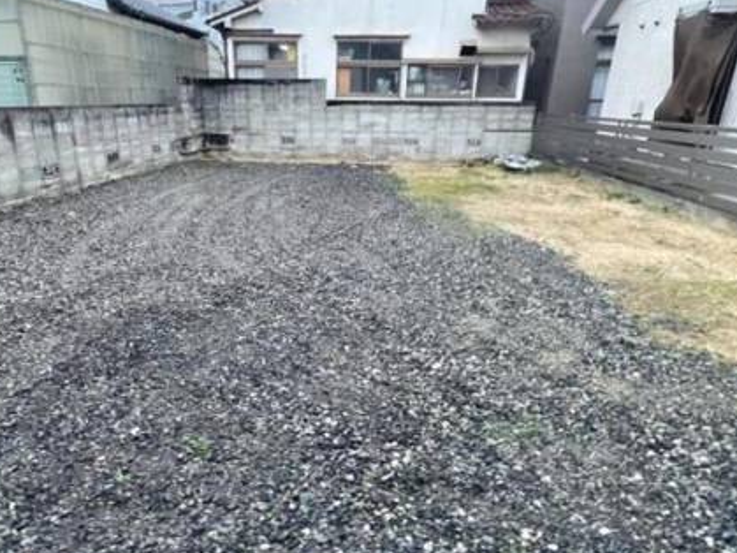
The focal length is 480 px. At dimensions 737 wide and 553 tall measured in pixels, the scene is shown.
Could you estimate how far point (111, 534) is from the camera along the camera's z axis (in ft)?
5.28

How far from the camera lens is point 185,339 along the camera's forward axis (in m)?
2.92

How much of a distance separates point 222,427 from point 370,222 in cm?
386

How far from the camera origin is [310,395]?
97.8 inches

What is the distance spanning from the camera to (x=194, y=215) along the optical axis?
18.6ft

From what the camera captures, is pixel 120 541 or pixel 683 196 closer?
pixel 120 541

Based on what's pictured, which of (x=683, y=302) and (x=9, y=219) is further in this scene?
(x=9, y=219)

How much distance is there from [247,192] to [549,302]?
4699 mm

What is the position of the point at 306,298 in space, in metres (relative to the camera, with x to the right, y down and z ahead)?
(-0.48, 0.16, 3.60)

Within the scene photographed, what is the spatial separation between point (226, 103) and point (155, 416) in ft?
28.2

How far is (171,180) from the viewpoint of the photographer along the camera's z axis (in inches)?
297

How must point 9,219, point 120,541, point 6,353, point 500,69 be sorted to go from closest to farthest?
point 120,541
point 6,353
point 9,219
point 500,69

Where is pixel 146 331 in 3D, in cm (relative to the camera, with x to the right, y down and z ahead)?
(-144, 36, 296)

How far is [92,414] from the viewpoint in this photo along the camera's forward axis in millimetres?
2178

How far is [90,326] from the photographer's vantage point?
9.69ft

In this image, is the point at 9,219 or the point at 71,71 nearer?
the point at 9,219

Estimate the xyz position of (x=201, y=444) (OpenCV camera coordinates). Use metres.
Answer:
(-0.75, 0.75, 2.08)

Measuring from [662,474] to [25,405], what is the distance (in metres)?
2.90

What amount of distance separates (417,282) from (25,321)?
2.90 metres

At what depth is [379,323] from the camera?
3.31 meters

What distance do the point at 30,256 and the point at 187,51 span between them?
29.7ft

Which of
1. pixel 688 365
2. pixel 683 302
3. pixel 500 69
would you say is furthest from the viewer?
pixel 500 69

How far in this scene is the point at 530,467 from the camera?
2.14 meters
